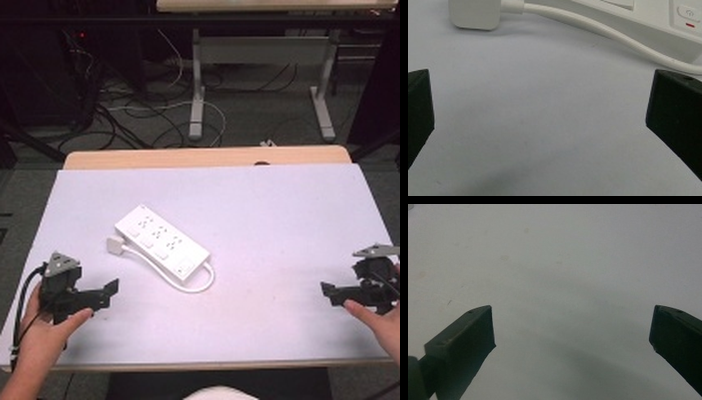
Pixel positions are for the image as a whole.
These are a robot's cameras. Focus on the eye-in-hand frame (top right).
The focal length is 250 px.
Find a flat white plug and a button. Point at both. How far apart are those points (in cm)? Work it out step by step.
Flat white plug: pixel (476, 1), depth ≈ 17.4 cm
Button: pixel (690, 13), depth ≈ 19.2 cm
Offset in the image plane ≈ 16.3 cm
Depth offset = 19.2 − 17.4 = 1.8 cm
Straight-line distance = √(offset in the image plane² + depth offset²) = √(16.3² + 1.8²) = 16.4 cm
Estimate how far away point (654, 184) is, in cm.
14.6
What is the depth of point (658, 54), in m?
0.19
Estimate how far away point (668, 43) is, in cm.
18.9
